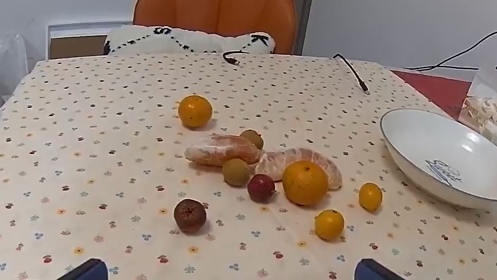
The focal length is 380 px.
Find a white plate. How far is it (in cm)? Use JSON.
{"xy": [433, 143], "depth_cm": 46.4}
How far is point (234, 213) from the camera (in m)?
0.323
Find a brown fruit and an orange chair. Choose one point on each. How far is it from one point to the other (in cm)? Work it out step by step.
Brown fruit: pixel (190, 216), depth ≈ 28.8 cm
Orange chair: pixel (216, 2), depth ≈ 104.5 cm
Gap across the image ≈ 54.2 cm
Depth gap = 104.5 - 28.8 = 75.7 cm
Distance = √(gap across the image² + depth gap²) = √(54.2² + 75.7²) = 93.1 cm
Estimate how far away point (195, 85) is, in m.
0.543
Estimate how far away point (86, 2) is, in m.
1.569
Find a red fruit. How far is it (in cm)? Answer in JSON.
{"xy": [261, 187], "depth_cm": 33.2}
